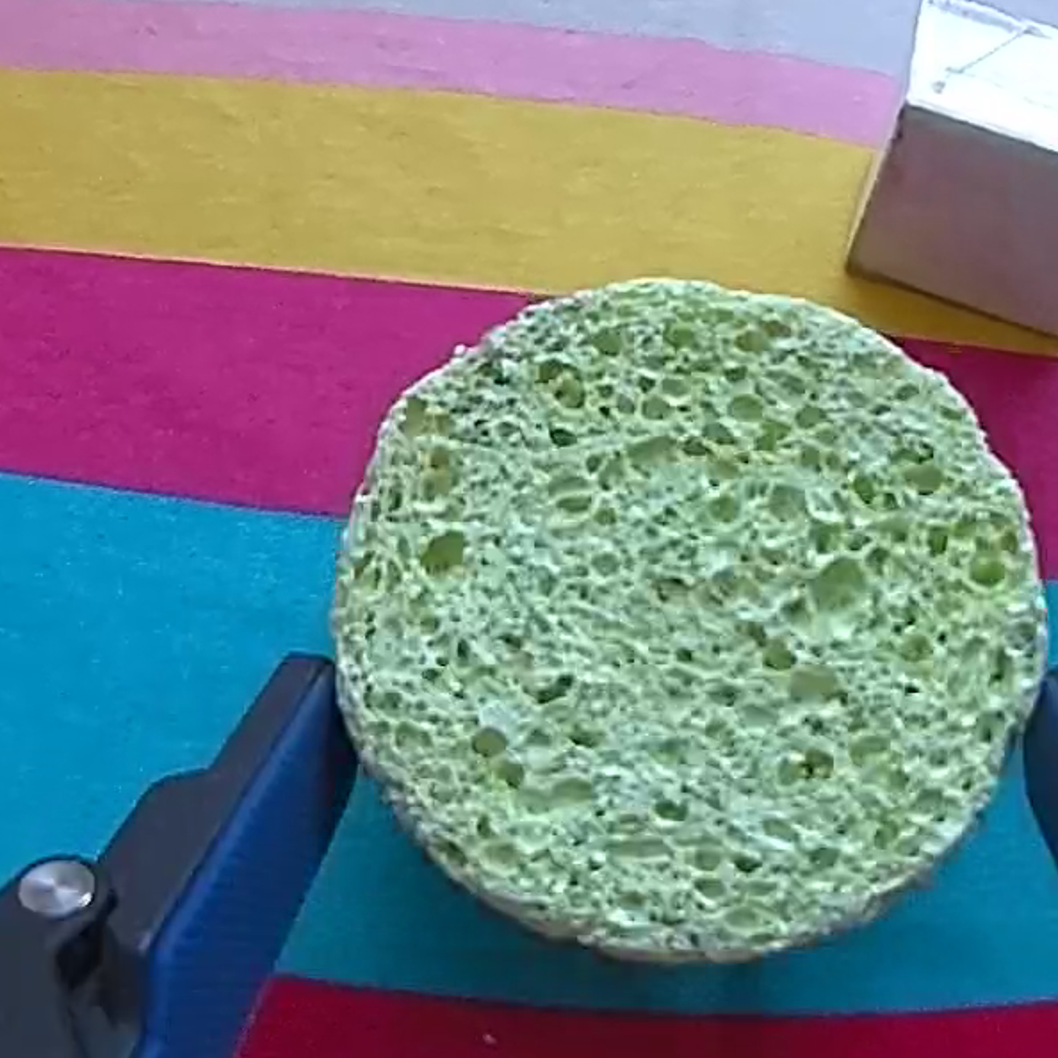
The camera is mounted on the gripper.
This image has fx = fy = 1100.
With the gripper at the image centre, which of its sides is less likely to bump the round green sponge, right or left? Left.
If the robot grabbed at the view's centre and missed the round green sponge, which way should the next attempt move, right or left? Right.
